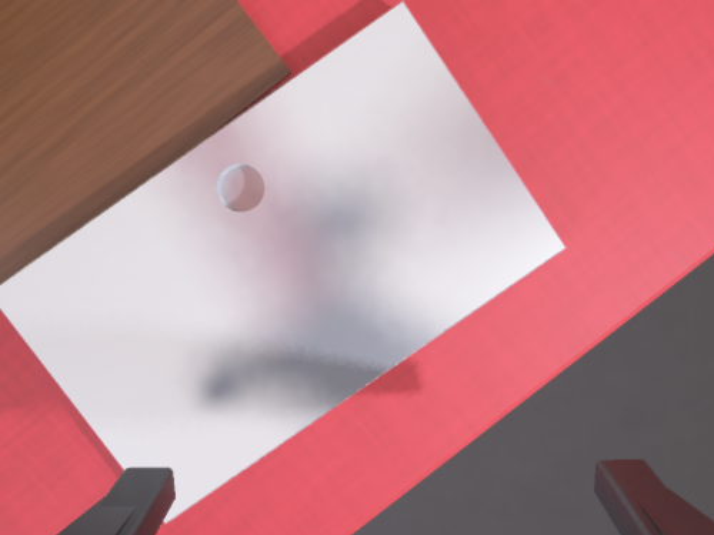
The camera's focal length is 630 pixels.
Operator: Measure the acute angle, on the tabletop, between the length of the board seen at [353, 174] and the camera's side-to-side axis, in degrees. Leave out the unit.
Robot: 35
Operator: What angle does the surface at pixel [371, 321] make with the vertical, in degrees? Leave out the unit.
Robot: 90
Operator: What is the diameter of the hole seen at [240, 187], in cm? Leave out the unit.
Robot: 1.2
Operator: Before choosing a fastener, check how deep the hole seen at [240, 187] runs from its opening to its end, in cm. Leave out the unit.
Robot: 0.6
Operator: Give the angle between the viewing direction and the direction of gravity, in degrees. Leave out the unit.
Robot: 5
